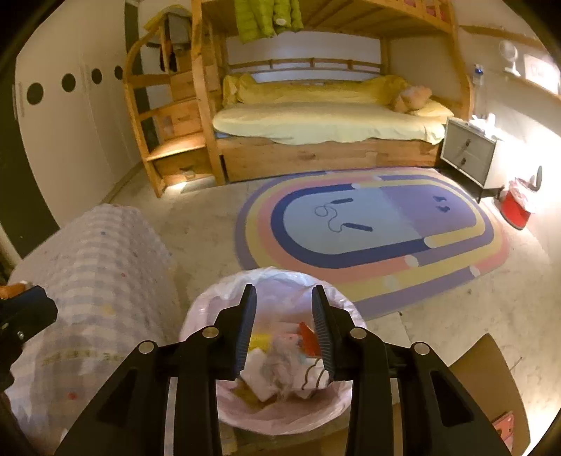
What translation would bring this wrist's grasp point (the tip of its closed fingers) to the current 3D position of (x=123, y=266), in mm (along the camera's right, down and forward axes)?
(-257, 8, 146)

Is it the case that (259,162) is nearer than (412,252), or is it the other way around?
(412,252)

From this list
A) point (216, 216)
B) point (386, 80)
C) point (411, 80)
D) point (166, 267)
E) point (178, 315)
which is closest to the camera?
point (178, 315)

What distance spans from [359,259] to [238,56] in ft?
7.957

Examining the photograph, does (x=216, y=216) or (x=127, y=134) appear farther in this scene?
(x=127, y=134)

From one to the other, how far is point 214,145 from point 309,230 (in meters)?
0.722

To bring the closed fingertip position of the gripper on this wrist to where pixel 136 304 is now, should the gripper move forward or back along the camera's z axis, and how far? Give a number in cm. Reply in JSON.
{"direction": "forward", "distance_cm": 12.4}

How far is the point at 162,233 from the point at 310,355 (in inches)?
36.05

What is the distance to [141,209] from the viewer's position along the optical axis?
1.161m

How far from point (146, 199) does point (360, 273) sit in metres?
1.387

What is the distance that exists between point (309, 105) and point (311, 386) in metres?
1.616

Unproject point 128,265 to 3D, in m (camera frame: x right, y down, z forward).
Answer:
(-0.260, 0.043, 0.292)

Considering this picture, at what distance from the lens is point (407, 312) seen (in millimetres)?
551

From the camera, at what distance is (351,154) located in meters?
1.180

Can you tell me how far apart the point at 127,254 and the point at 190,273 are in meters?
0.451

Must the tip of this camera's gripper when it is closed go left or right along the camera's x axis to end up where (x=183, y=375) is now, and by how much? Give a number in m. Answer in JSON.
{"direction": "left", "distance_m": 0.033}

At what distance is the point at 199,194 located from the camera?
1.192 metres

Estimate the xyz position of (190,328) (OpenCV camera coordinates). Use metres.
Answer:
(-0.142, 0.137, 0.290)

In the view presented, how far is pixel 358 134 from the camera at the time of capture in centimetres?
108.9

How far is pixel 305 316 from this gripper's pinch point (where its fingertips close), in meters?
0.291

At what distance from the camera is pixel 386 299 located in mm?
598

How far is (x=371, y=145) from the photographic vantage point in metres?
1.141

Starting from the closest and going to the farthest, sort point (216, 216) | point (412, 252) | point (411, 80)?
point (412, 252) < point (216, 216) < point (411, 80)

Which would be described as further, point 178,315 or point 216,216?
point 216,216

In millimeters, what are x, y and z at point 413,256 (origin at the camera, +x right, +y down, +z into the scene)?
(489, 66, 705)

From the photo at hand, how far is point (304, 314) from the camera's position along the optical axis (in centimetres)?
39.2

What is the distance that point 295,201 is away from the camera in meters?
1.023
